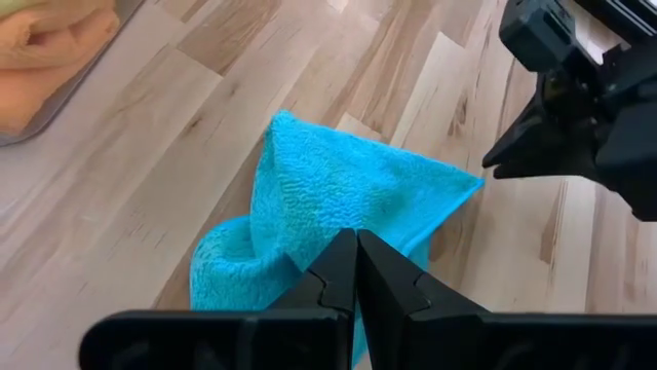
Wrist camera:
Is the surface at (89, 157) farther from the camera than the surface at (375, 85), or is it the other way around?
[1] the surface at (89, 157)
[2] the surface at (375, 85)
2
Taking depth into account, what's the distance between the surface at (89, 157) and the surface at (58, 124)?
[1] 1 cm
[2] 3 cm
2
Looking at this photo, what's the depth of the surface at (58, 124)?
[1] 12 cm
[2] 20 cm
2
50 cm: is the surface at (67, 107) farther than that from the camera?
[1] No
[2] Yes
1
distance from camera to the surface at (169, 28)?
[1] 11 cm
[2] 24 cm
2
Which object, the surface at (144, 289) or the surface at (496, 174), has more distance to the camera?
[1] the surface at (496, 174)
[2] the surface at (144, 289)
1
